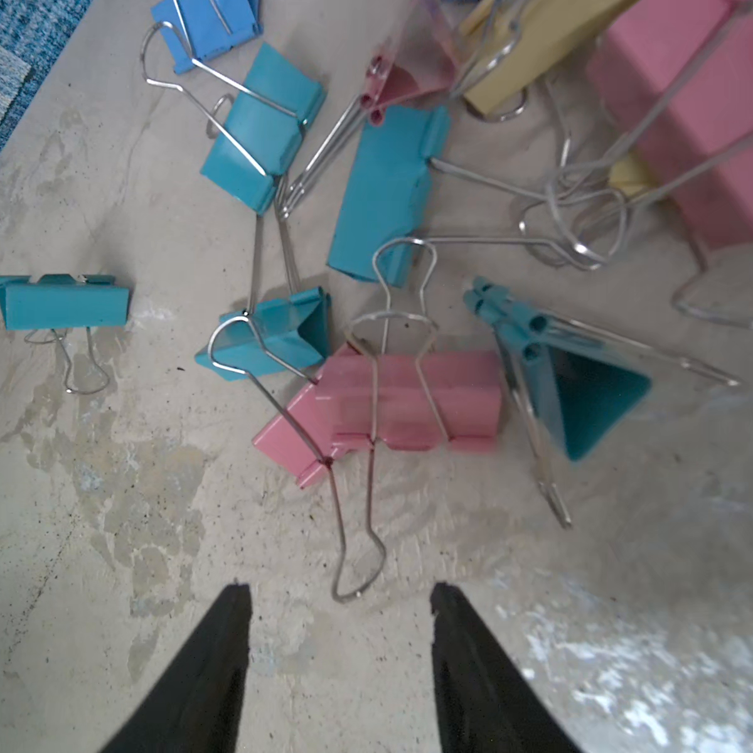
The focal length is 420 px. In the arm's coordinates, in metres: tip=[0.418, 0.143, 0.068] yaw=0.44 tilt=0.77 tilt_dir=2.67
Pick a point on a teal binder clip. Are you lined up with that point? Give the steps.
Teal binder clip: at (386, 194)
Spot straight below the gripper: (423, 555)
Gap right in the image ≈ -0.003 m
Gap up in the image ≈ 0.107 m
Image right, in the arm's axes = (cos(yaw), sin(yaw)) = (cos(0.44), sin(0.44)) = (0.905, 0.426)
Image up, in the arm's axes = (-sin(yaw), cos(yaw)) = (-0.426, 0.905)
Move = gap right × image right + gap up × image up = -0.003 × (0.905, 0.426) + 0.107 × (-0.426, 0.905) = (-0.048, 0.096) m
Target = tip + move = (0.418, 0.143) + (-0.048, 0.096) = (0.370, 0.239) m
Distance to move = √((-0.048)² + 0.096²) = 0.107 m
Lined up (within 0.02 m)? 0.107 ≥ 0.02, so no
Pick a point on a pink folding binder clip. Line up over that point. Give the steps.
Pink folding binder clip: at (750, 87)
Spot straight below the gripper: (423, 555)
Gap right in the image ≈ 0.081 m
Gap up in the image ≈ 0.101 m
Image right, in the arm's axes = (cos(yaw), sin(yaw)) = (cos(0.44), sin(0.44)) = (0.905, 0.426)
Image up, in the arm's axes = (-sin(yaw), cos(yaw)) = (-0.426, 0.905)
Move = gap right × image right + gap up × image up = 0.081 × (0.905, 0.426) + 0.101 × (-0.426, 0.905) = (0.030, 0.126) m
Target = tip + move = (0.418, 0.143) + (0.030, 0.126) = (0.448, 0.269) m
Distance to move = √(0.030² + 0.126²) = 0.130 m
Already lined up (within 0.02 m)? 0.130 ≥ 0.02, so no
